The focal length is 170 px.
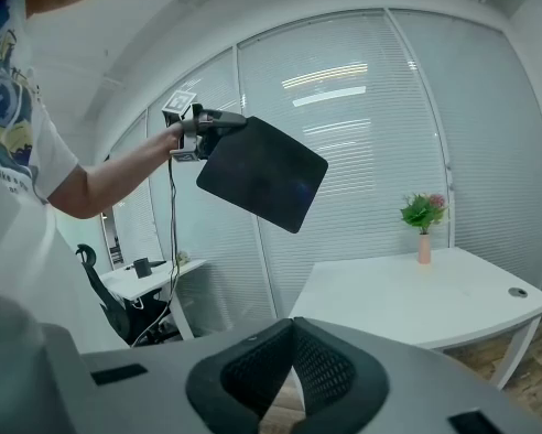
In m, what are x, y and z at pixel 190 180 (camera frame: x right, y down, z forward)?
(-0.633, -0.293, 1.267)

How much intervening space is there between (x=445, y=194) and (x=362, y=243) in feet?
1.752

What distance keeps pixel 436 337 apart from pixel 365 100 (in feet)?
3.518

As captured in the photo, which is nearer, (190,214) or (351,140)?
(351,140)

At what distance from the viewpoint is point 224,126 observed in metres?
0.365

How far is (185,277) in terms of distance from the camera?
1.418 m

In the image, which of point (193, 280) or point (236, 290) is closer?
point (236, 290)

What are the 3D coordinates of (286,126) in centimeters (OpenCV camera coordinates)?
(8.2, -53.8, 93.2)

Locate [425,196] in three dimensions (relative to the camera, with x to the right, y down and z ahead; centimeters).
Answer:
(65.2, -10.8, 53.4)

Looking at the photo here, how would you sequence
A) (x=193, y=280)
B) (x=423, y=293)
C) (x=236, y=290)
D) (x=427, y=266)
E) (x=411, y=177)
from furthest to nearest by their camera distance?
(x=193, y=280)
(x=236, y=290)
(x=411, y=177)
(x=427, y=266)
(x=423, y=293)

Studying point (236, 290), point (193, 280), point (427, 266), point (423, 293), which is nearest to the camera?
point (423, 293)

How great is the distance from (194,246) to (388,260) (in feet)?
4.445

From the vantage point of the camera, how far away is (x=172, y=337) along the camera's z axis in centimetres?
137.6

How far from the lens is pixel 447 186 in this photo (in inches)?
22.75

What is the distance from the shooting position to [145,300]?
1.104 meters

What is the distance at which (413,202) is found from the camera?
1.847 feet

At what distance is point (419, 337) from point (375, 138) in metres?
0.889

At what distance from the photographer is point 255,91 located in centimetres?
100.4

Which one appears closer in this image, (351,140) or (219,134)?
(219,134)

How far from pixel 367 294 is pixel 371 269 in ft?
0.708

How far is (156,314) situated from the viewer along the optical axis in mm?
1134

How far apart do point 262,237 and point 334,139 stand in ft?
2.325

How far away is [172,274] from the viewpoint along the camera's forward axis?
99.6 centimetres
